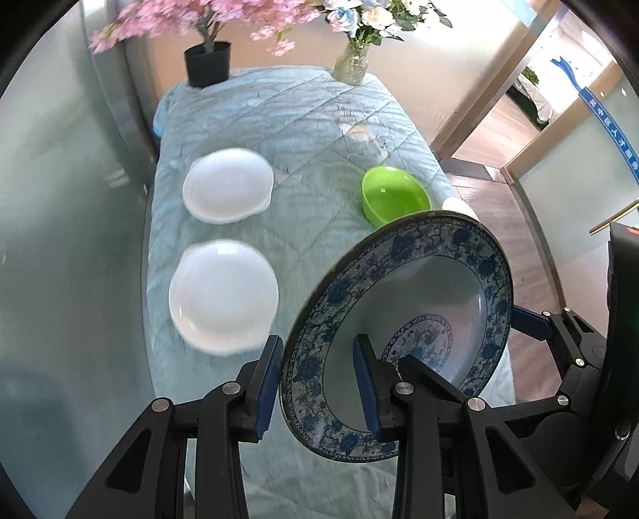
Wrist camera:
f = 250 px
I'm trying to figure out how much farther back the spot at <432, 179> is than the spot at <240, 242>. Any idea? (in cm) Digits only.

12.6

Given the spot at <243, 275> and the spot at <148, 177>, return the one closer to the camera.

spot at <243, 275>

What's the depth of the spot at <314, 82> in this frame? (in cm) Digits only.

50.0

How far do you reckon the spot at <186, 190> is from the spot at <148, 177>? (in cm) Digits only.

58.7

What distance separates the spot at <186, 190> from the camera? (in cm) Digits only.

33.7

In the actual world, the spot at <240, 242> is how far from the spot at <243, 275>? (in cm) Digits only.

4.9

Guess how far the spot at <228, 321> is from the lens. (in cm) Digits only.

30.0

